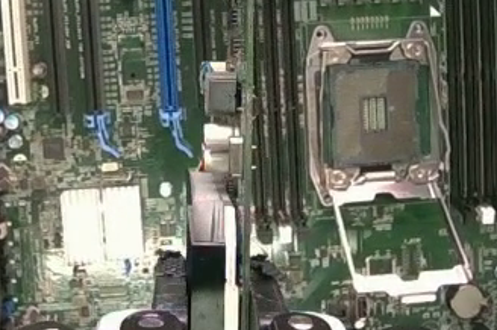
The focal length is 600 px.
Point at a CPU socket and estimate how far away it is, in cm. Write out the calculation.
Pixel: (375, 115)
Edges: (370, 41), (380, 192)
Apparent span = √((380 - 370)² + (192 - 41)²) = 151 px
Real span ≈ 8.5 cm
Distance = focal length × real span / apparent span = 600 × 8.5 / 151 = 33.8 cm
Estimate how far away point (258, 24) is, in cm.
33.3
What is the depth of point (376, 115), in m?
0.339
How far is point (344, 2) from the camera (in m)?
0.331
